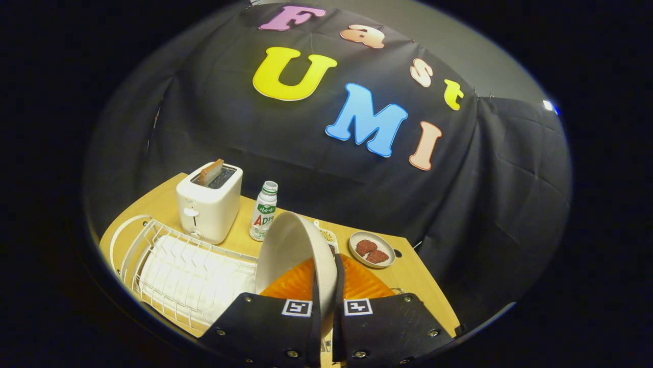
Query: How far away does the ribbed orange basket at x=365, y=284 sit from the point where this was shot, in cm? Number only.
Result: 8.9
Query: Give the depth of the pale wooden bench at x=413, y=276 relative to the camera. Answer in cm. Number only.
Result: 44.7
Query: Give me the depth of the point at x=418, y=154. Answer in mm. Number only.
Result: 746
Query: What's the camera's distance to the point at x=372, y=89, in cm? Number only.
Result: 58.4
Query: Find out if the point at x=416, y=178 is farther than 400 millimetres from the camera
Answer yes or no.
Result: yes
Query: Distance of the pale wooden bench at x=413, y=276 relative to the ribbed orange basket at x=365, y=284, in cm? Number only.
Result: 51.7
